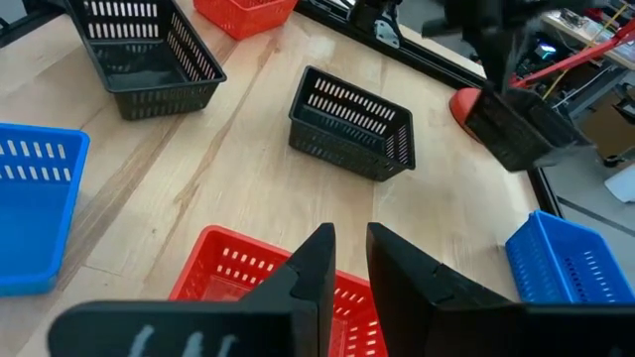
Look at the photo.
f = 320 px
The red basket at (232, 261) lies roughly 6.2 inches from the fingertips.
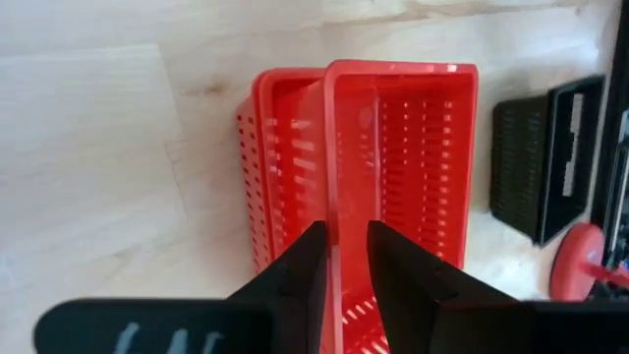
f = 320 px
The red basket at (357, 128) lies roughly 4.2 inches from the fingertips.
